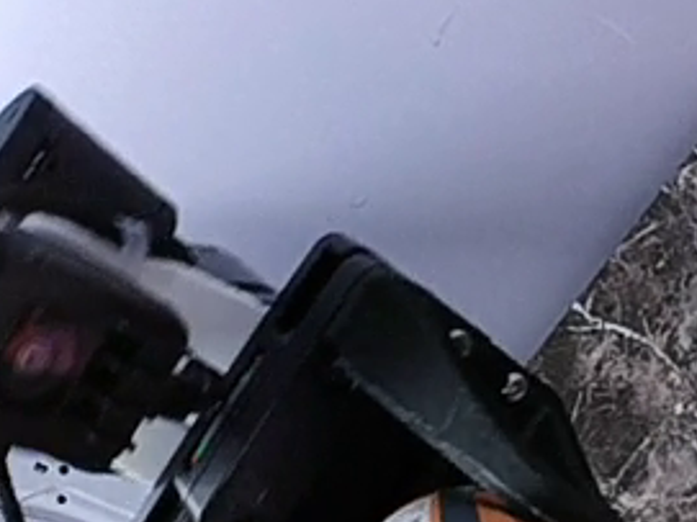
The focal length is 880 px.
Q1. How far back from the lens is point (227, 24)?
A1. 65.1 centimeters

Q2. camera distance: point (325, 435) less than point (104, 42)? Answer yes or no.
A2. yes

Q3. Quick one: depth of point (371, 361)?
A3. 17.2 centimeters

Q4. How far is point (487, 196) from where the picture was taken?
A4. 71.9 centimeters

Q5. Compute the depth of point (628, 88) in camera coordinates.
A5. 70.4 centimeters

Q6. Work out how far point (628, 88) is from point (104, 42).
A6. 42.3 centimeters

